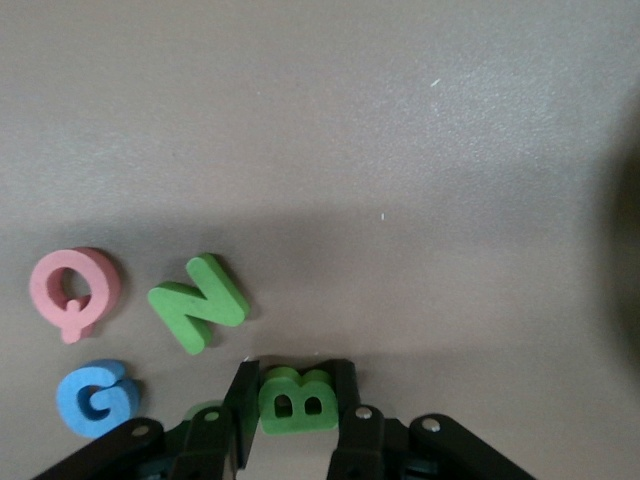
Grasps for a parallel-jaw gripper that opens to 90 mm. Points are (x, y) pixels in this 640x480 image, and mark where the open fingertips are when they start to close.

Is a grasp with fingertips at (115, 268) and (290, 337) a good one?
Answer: No

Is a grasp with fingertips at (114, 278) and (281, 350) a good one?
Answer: No

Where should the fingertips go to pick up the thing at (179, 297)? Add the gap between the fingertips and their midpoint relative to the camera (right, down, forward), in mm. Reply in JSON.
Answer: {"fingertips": [[153, 338], [253, 263]], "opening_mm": 54, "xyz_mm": [-49, 24, 156]}

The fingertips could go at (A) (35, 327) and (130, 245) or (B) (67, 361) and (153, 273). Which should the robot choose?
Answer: A

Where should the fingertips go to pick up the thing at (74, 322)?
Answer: [[45, 237], [116, 340]]

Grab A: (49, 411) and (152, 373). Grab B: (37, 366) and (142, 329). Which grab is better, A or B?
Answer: A

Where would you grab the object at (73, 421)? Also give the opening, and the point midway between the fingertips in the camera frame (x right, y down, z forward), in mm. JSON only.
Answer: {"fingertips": [[40, 440], [164, 345]], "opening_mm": 74, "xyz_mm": [-95, 66, 165]}

